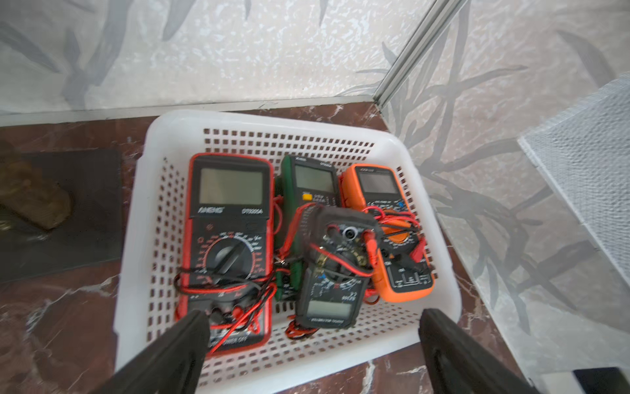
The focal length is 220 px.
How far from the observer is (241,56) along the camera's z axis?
14.49 inches

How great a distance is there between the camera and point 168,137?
23.9 centimetres

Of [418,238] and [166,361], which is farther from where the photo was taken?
[418,238]

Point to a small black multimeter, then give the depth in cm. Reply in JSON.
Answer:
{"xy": [332, 272], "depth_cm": 20.4}

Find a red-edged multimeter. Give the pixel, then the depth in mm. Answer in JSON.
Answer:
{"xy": [228, 238], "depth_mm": 224}

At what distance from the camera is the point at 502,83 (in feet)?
1.28

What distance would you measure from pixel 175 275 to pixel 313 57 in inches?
16.12

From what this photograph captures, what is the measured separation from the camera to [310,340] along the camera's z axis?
0.758 feet

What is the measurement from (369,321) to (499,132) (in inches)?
15.83

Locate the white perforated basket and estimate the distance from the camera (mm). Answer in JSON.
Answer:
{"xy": [307, 351], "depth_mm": 212}

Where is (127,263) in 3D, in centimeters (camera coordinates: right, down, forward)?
(-15.0, 5.1, 17.8)

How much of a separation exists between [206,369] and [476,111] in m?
0.57

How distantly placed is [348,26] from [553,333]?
25.37 inches

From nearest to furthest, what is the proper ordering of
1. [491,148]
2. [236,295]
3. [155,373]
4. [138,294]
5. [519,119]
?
[155,373], [138,294], [236,295], [519,119], [491,148]

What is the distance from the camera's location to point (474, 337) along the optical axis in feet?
1.27

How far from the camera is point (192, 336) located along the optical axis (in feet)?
0.28

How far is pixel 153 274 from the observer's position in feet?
0.63

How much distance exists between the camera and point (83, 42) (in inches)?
10.62

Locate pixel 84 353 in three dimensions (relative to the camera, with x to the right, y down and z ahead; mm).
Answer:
(-232, 149, 223)

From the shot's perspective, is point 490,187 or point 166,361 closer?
point 166,361
